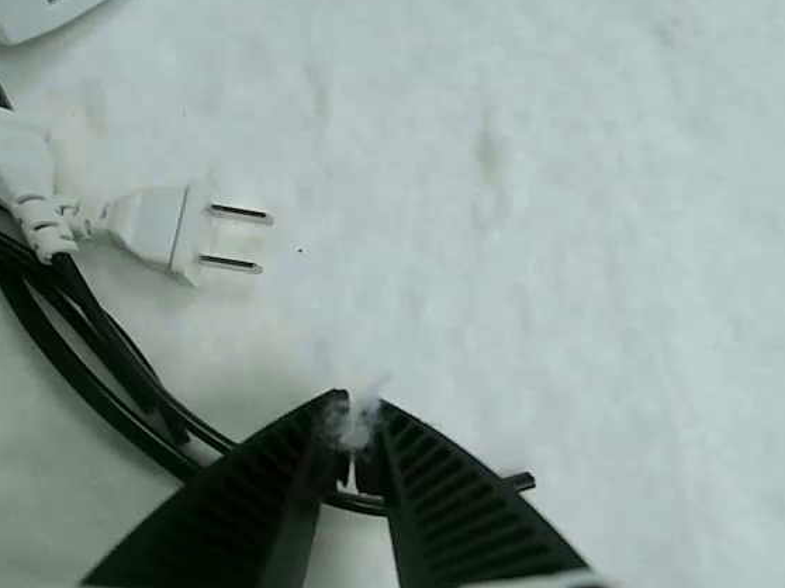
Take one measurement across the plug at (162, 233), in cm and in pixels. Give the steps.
Actual size ≈ 2.2 cm
Endpoints: (150, 265), (181, 189)
Size in the image = √((181 - 150)² + (265 - 189)²) = 82 px
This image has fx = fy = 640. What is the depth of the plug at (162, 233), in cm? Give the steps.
Depth = focal length · actual size / size in the image = 640 · 2.2 / 82 = 17.2 cm
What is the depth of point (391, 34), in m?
0.171
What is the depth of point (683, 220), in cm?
15.6
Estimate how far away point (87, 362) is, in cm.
15.4
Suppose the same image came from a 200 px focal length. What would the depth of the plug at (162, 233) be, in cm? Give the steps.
Depth = focal length · actual size / size in the image = 200 · 2.2 / 82 = 5.4 cm
